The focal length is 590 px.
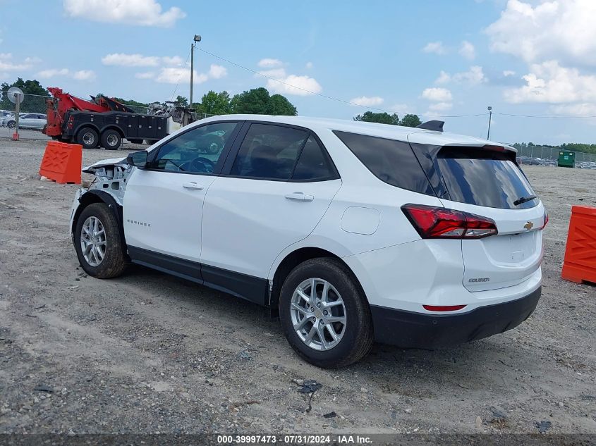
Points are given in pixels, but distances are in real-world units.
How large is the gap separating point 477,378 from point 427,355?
50cm

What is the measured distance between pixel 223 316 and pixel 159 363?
1.24 meters

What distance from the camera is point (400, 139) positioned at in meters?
4.17

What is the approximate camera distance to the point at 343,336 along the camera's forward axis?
411 cm

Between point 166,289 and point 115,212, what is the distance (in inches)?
36.5

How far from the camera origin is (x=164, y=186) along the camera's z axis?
5.43 metres

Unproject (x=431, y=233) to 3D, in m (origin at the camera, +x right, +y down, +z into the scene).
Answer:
(0.84, 0.07, 3.74)

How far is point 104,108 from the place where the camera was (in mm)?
27562

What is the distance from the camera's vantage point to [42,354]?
13.6 ft

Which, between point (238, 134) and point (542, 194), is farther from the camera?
point (542, 194)

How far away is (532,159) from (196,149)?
58.5m

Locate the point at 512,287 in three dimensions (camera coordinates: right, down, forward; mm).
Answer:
(1499, 454, 4156)

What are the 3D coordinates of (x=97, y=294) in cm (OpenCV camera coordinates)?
(-190, 68, 564)

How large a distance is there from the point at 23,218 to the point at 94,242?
3860 mm

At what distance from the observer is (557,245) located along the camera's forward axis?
9867 millimetres

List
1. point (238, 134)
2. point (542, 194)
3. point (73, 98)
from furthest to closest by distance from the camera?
point (73, 98), point (542, 194), point (238, 134)

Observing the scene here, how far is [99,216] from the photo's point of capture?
5984 millimetres

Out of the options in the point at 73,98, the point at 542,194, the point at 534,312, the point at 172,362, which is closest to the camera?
the point at 172,362

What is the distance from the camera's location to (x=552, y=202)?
54.9 ft

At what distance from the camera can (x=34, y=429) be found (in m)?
3.18

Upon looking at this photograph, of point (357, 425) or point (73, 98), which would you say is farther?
point (73, 98)

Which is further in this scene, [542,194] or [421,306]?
[542,194]

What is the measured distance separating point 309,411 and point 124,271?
321 centimetres
